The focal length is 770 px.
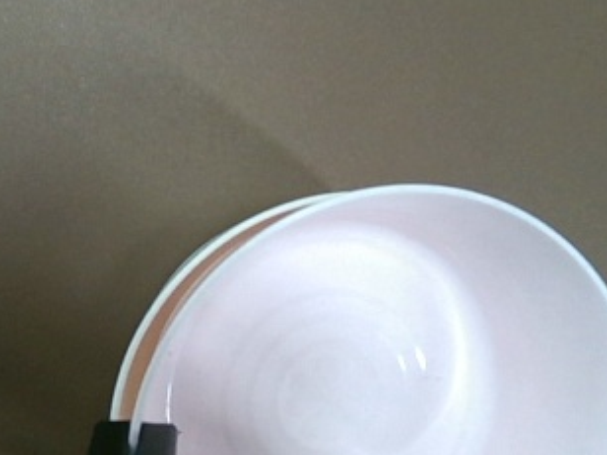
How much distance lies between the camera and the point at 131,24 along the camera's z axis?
0.684ft

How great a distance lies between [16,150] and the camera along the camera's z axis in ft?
0.669

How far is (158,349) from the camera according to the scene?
171mm

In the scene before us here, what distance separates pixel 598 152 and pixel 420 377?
0.105 meters

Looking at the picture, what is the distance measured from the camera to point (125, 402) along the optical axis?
0.586 ft

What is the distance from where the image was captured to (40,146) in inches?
8.11

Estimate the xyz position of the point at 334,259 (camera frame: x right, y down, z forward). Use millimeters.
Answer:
(7, 8, 200)

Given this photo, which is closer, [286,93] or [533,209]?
[286,93]

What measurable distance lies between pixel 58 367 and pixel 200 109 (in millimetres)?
86

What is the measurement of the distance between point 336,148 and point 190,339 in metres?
0.076

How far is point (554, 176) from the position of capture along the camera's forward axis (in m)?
0.261

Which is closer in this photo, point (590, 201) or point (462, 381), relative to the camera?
point (462, 381)

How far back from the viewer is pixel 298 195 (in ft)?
0.764

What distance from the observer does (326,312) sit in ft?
0.664

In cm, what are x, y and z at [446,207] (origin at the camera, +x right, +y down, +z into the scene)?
(3.1, -0.5, 17.5)

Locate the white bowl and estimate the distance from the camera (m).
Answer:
(172, 300), 0.186 m

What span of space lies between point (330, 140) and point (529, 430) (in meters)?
0.095

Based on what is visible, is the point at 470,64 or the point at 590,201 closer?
the point at 470,64
